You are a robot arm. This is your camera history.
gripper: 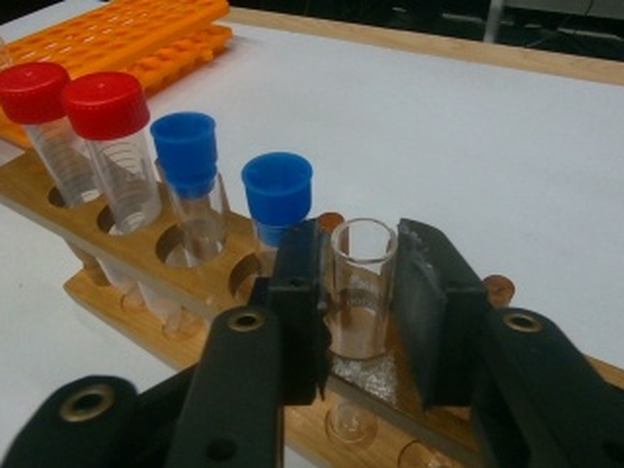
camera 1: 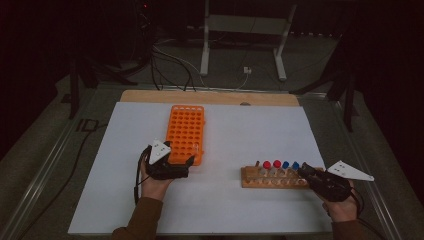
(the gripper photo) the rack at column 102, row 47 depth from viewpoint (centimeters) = 36.3
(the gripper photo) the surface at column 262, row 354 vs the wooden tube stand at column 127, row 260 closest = surface at column 262, row 354
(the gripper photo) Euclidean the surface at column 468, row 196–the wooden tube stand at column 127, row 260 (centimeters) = 20.9
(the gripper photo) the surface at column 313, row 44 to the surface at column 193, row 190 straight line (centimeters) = 38.8
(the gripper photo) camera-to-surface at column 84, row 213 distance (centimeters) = 15.0
